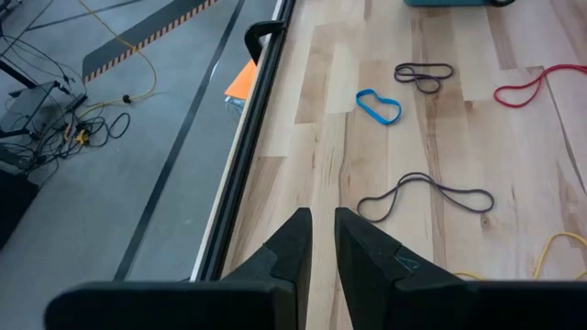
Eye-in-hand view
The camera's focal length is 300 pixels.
Prompt: Which sits closer to the camera, pixel 152,104 or pixel 107,22, in this frame?
Response: Between pixel 152,104 and pixel 107,22, the one more in the foreground is pixel 152,104.

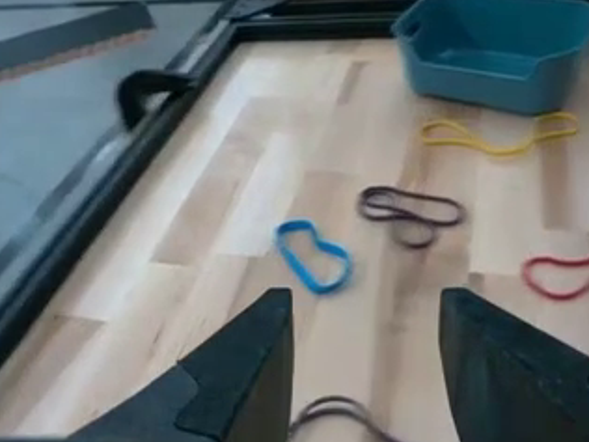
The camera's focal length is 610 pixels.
Prompt: Which sits closer to the camera, pixel 422,275 or pixel 550,400, in this frame?
Response: Between pixel 422,275 and pixel 550,400, the one more in the foreground is pixel 550,400.

